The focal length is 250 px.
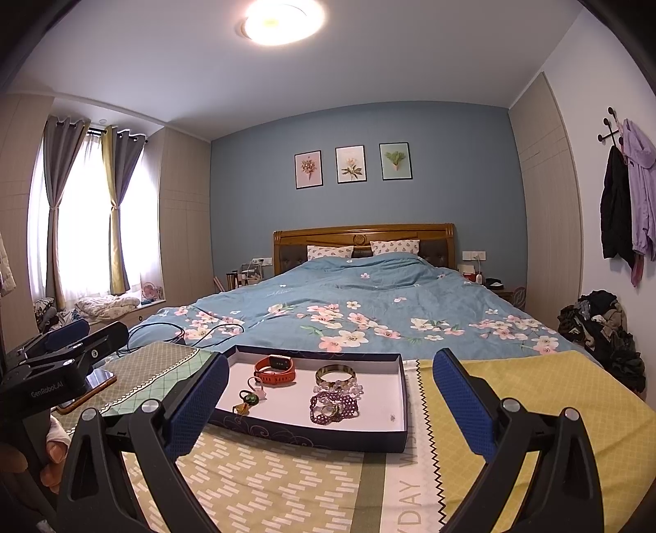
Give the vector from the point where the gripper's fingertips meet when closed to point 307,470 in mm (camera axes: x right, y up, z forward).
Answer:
(-22, -144, 65)

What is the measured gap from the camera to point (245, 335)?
0.712 metres

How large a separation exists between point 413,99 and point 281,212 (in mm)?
1925

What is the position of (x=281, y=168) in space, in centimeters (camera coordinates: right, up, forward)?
(-52.8, 127.3, 253.5)

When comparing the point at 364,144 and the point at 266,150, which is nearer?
the point at 364,144

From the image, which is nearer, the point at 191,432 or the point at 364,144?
the point at 191,432

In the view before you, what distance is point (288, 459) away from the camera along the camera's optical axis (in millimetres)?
209

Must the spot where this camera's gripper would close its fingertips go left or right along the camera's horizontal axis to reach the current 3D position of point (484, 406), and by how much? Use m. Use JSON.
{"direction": "right", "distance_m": 0.049}

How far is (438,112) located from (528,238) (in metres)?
1.600

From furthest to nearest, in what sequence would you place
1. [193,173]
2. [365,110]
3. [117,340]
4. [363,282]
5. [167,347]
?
1. [193,173]
2. [365,110]
3. [363,282]
4. [167,347]
5. [117,340]

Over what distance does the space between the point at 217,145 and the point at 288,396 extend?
3.388 metres

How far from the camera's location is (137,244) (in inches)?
84.75

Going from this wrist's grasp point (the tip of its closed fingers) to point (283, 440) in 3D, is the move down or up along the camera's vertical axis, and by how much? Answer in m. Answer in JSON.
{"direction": "down", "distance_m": 0.133}

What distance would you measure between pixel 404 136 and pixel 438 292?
69.74 inches

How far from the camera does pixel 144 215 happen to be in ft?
6.979

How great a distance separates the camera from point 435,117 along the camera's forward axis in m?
2.025

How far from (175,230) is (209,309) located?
5.577 ft

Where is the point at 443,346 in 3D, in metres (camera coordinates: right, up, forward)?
(0.313, -0.171, 0.625)

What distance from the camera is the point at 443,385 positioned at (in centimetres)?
9.6

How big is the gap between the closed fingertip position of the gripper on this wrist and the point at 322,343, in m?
0.532

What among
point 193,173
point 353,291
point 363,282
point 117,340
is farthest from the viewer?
point 193,173

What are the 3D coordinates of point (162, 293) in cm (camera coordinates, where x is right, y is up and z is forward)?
(-174.1, -9.7, 220.7)

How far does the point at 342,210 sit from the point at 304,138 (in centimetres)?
93.8

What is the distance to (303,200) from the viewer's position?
99.54 inches

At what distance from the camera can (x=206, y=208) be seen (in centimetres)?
278.9

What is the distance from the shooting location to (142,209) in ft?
6.956

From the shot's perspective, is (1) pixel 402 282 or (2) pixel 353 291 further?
(1) pixel 402 282
